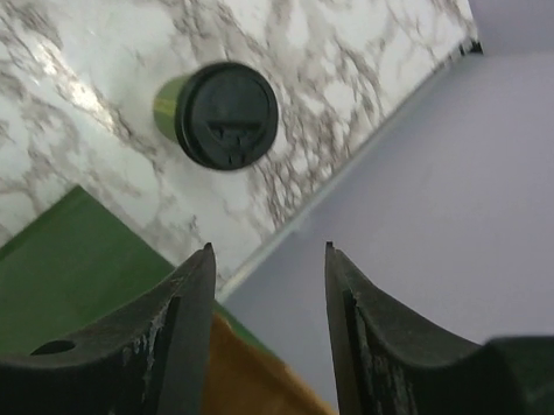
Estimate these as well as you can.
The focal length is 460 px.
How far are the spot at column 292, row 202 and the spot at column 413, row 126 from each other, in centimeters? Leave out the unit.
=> 22.7
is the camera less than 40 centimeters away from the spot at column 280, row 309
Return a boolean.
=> False
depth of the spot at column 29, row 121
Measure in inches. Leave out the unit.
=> 15.3
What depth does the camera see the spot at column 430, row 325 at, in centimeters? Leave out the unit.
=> 8.5
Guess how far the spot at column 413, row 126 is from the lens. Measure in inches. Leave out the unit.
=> 25.7
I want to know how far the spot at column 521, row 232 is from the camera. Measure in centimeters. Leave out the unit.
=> 44.5
